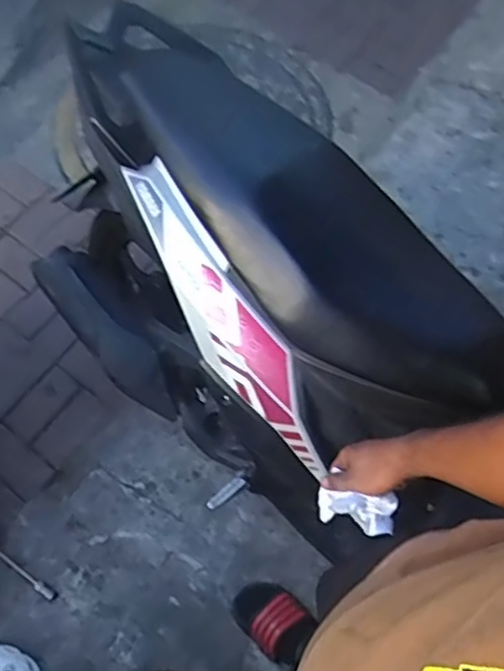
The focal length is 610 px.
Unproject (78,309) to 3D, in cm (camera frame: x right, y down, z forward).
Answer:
(-35.1, -5.3, 121.7)

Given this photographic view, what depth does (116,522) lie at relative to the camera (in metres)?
1.412

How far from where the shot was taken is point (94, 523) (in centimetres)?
141.4

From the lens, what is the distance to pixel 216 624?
1.296m

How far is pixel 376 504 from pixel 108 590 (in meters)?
0.862

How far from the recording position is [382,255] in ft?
3.237

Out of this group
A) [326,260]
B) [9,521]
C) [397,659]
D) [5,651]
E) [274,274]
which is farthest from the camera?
[9,521]

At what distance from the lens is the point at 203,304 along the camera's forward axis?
36.53 inches

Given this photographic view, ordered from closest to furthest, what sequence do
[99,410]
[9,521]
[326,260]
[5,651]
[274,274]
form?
1. [274,274]
2. [326,260]
3. [5,651]
4. [9,521]
5. [99,410]

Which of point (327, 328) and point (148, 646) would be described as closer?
point (327, 328)

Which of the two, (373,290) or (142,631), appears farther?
(142,631)

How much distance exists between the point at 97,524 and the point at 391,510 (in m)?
0.904

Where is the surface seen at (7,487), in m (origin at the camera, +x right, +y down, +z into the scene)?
(-0.586, 0.364, 1.452)

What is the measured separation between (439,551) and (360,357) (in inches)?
14.89

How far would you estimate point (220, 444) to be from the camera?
1214mm

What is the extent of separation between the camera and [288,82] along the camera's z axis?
2002 mm

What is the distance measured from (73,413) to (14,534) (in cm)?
31.2

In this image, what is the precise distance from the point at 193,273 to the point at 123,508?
2.414ft

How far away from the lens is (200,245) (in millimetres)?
928

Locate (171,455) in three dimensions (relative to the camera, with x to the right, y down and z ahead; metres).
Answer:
(-0.196, 0.290, 1.477)

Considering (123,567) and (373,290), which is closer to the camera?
(373,290)

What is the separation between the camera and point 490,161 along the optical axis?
6.409 ft

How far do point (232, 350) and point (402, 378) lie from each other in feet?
0.825
